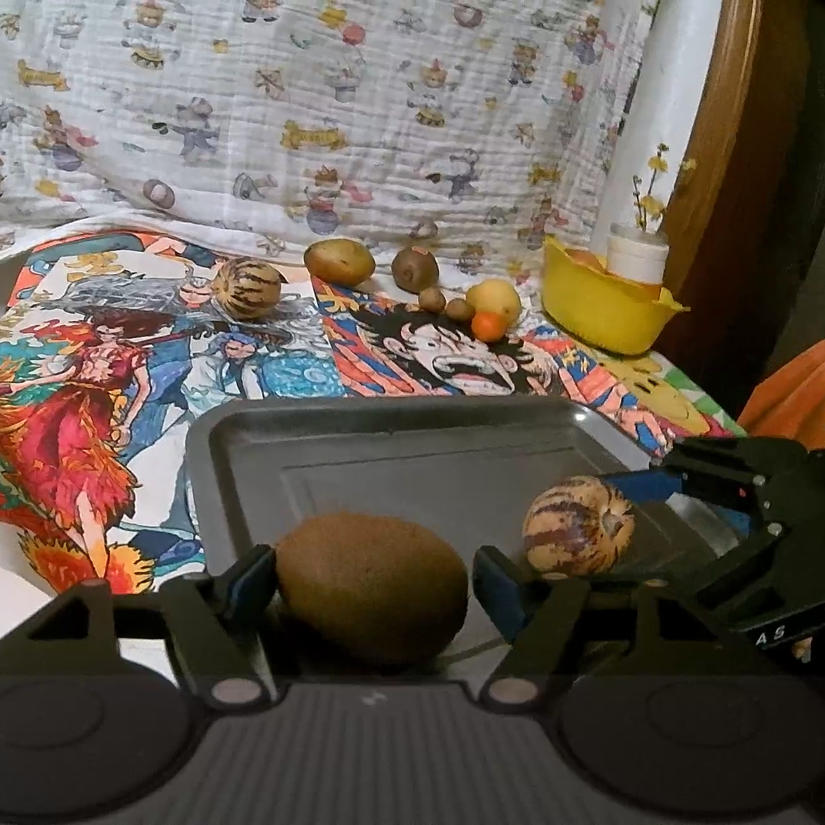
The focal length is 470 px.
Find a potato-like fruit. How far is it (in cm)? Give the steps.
Location: (339, 259)
Edge pixels: (304, 252), (374, 270)
Span in the image = √((374 - 304)² + (270 - 252)²) = 72 px
Actual span ≈ 7.4 cm
Depth = focal length · actual span / span in the image = 470 · 7.4 / 72 = 48.3 cm
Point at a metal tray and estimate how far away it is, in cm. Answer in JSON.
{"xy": [403, 425], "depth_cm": 29.0}
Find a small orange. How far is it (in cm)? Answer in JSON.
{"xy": [488, 326], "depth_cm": 45.1}
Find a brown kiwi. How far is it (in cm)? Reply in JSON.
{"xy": [370, 586], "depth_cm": 12.9}
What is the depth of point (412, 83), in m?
0.412
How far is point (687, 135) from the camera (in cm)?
48.3
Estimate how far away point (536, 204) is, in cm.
55.8
